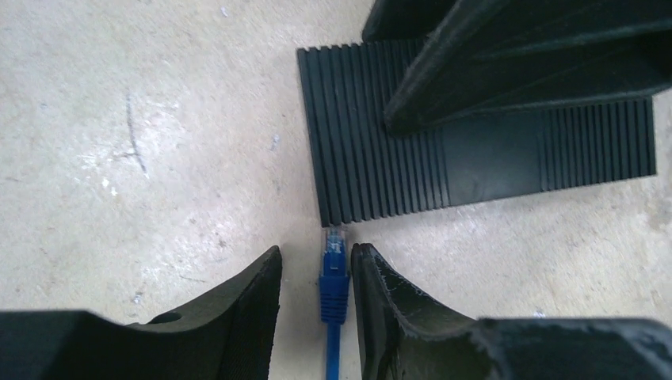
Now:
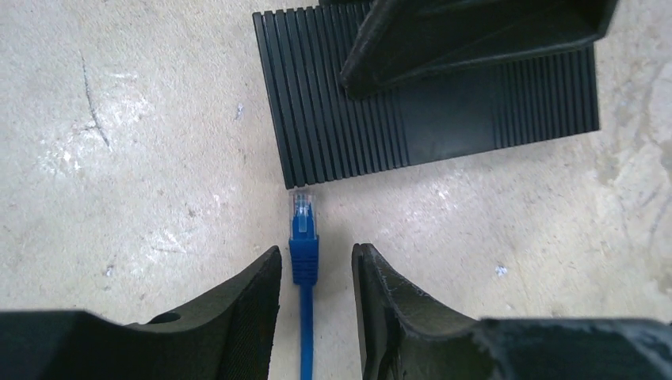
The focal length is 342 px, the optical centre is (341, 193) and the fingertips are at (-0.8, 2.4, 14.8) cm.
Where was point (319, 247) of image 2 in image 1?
[349, 285]
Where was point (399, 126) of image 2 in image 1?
[441, 166]
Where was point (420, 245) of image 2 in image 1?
[454, 286]
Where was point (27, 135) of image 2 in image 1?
[70, 161]
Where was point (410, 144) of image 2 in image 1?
[451, 184]
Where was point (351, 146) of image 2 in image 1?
[390, 183]
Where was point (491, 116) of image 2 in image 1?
[539, 160]
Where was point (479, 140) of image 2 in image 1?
[524, 183]
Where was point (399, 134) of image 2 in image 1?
[441, 174]
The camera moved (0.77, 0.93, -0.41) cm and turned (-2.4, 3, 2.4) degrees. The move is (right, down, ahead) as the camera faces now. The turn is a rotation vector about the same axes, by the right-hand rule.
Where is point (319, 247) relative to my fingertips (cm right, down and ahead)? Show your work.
In image 1: (349, 285)
Lens distortion: small
With the camera's turn undone = (349, 285) rotated by (2.4, -3, -2.4) degrees = (335, 270)
Shift in y = 270 − 247 = 23 px
Pixels from centre = 270 − 193 = 77 px
Depth = (focal length × move down − pixels from centre × move ahead) / shift = (342 × 0.93 − 77 × (-0.41)) / 23 = (318.06 − (-31.57)) / 23 = 349.63 / 23 = 15.2 cm
Right of the camera = (x − centre x) × depth / focal length = (319 − 341) × 15.2 / 342 = -1.0 cm
Down from the camera = (y − centre y) × depth / focal length = (247 − 193) × 15.2 / 342 = 2.4 cm
Offset = (right, down, depth) − fingertips = (-1.0, 2.4, 15.2) − (-0.8, 2.4, 14.8) = (-0.2, 0.0, 0.4) cm
If I closed now, would that point be between the fingertips? yes
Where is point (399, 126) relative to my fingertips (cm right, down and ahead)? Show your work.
In image 1: (441, 166)
Lens distortion: small
With the camera's turn undone = (441, 166) rotated by (2.4, -3, -2.4) degrees = (421, 148)
Shift in x = 421 − 399 = 22 px
Pixels from centre = 421 − 341 = 80 px
Depth = (focal length × move right − pixels from centre × move ahead) / shift = (342 × 0.77 − 80 × (-0.41)) / 22 = (263.34 − (-32.8)) / 22 = 296.14 / 22 = 13.5 cm
Right of the camera = (x − centre x) × depth / focal length = (399 − 341) × 13.5 / 342 = 2.3 cm
Down from the camera = (y − centre y) × depth / focal length = (126 − 193) × 13.5 / 342 = -2.6 cm
Offset = (right, down, depth) − fingertips = (2.3, -2.6, 13.5) − (-0.8, 2.4, 14.8) = (3.1, -5.0, -1.3) cm
If I closed now, would that point be between the fingertips? no
